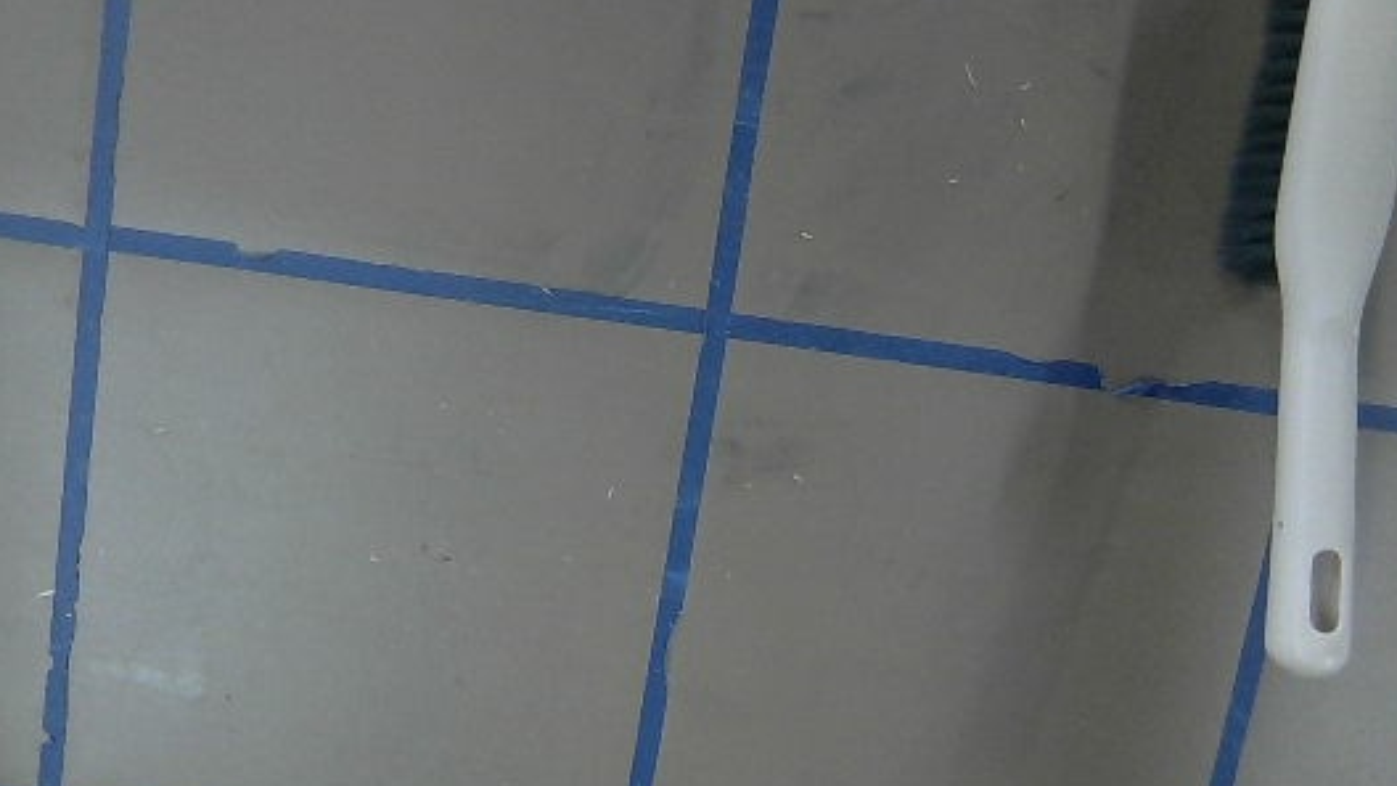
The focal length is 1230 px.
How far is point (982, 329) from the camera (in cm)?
48.1
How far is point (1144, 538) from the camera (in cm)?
49.3
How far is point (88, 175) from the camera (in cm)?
47.4
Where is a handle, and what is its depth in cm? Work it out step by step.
Pixel: (1308, 615)
Opposite edges: (1305, 673), (1327, 321)
Apparent size = √((1327 - 1305)² + (673 - 321)²) = 353 px
Actual size ≈ 12.1 cm
Distance from the camera = focal length × actual size / apparent size = 1230 × 12.1 / 353 = 42.2 cm
